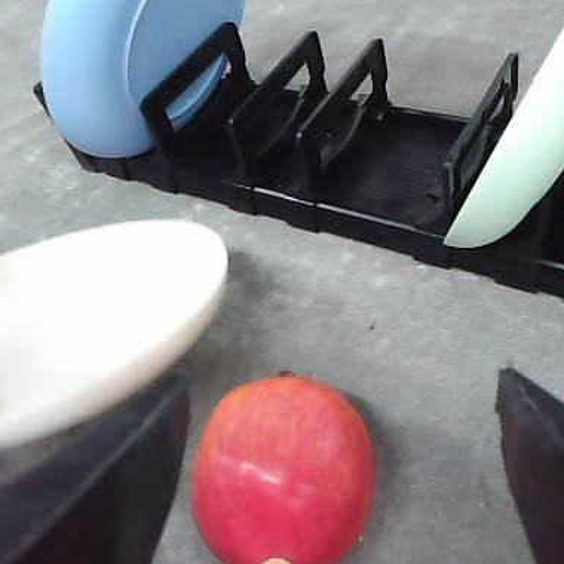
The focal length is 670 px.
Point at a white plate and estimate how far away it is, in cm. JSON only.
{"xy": [31, 322], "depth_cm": 38.4}
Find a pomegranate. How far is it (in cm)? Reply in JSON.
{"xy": [285, 475], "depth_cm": 25.3}
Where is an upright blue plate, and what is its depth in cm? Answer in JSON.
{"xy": [144, 11], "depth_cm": 40.3}
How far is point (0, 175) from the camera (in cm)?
55.8
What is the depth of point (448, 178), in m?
0.35
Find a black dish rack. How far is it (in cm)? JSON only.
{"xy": [373, 161], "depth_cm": 45.9}
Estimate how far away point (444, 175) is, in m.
0.35
